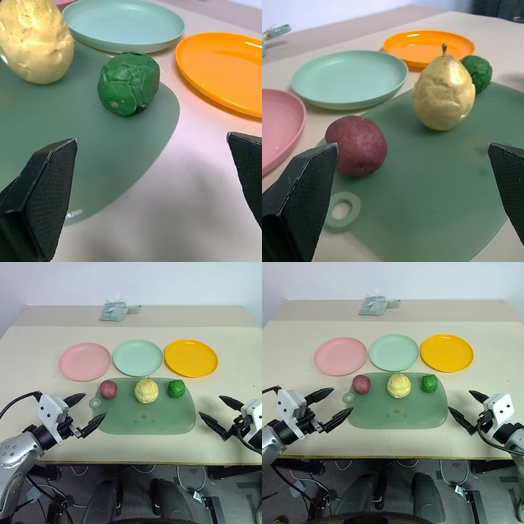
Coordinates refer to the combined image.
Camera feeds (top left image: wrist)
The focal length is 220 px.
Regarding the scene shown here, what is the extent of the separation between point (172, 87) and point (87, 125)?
11.4 centimetres

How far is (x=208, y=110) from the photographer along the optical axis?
0.749 ft

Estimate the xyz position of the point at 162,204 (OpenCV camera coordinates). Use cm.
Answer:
(2.2, 5.2, 15.3)

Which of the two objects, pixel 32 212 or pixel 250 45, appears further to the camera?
pixel 250 45

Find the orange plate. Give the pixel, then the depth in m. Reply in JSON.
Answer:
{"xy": [243, 70], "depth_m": 0.299}

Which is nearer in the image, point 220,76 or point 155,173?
point 155,173

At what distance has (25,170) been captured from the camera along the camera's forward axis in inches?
2.70

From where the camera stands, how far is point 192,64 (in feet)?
0.94

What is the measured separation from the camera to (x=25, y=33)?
0.18 metres

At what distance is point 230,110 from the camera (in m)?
0.23

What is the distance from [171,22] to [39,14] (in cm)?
24.8

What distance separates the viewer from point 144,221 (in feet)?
0.47

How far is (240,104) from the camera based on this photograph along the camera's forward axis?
0.23m

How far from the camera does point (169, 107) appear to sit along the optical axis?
22.4 cm

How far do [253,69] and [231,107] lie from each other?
0.12 meters

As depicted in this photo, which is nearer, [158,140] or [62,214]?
[62,214]

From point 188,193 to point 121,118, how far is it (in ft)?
0.29

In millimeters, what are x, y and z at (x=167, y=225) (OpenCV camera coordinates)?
(24, 62, 143)
